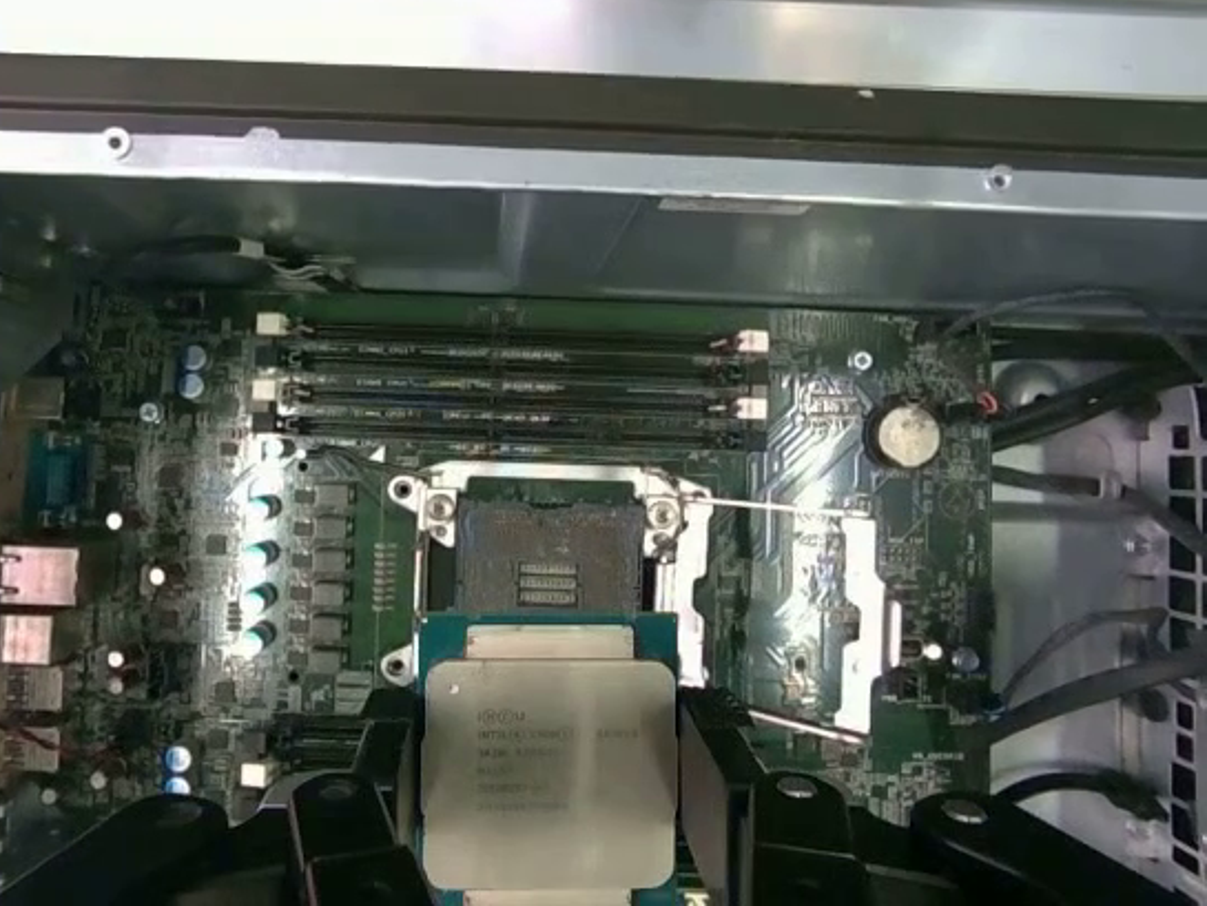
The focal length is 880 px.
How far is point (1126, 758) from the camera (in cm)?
29.1
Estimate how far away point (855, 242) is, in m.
0.20
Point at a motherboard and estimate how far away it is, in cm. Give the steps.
Pixel: (280, 479)
Edge pixels: (0, 550), (988, 568)
Apparent size = √((988 - 0)² + (568 - 550)²) = 988 px
True size ≈ 30.5 cm
Depth = focal length × true size / apparent size = 880 × 30.5 / 988 = 27.2 cm
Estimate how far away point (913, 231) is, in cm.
19.0
